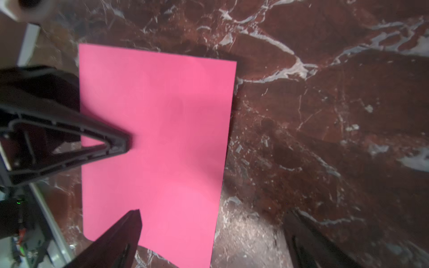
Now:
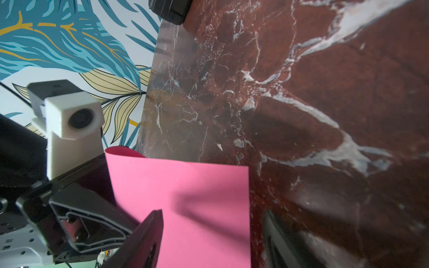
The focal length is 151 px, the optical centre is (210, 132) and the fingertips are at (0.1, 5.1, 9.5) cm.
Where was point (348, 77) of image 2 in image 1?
[301, 23]
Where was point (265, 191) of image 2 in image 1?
[240, 105]
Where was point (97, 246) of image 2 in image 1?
[51, 171]
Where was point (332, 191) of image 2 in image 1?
[287, 92]
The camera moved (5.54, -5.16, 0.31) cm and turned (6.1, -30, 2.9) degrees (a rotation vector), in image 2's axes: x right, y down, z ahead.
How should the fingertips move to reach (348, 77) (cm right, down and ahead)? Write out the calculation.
Same point in image 1: (301, 23)
Lens distortion: small
With the camera's turn undone = (301, 23) rotated by (-6.1, 30, -2.9) degrees = (446, -26)
Disparity in y = -26 - 77 = -103 px
Pixels from centre = -26 - 132 = -158 px
Depth = (focal length * move down - pixels from centre * move ahead) / disparity = (151 * (-5.16) - (-158) * 0.31) / (-103) = (-779.16 - (-48.98)) / (-103) = -730.18 / (-103) = 7.1 cm
Right of the camera ~ 6.5 cm
Down from the camera ~ -2.4 cm
Offset = (right, down, depth) - fingertips = (6.5, -2.4, 7.1) - (0.1, 5.1, 9.5) = (6.4, -7.5, -2.4) cm
Between the fingers? no
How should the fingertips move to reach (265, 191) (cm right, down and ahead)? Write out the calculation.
Same point in image 1: (240, 105)
Lens distortion: small
With the camera's turn undone = (240, 105) rotated by (-6.1, 30, -2.9) degrees = (339, 112)
Disparity in y = 112 - 191 = -79 px
Pixels from centre = 112 - 132 = -20 px
Depth = (focal length * move down - pixels from centre * move ahead) / disparity = (151 * (-5.16) - (-20) * 0.31) / (-79) = (-779.16 - (-6.2)) / (-79) = -772.96 / (-79) = 9.8 cm
Right of the camera ~ 3.6 cm
Down from the camera ~ 3.6 cm
Offset = (right, down, depth) - fingertips = (3.6, 3.6, 9.8) - (0.1, 5.1, 9.5) = (3.5, -1.5, 0.3) cm
Between the fingers? maybe
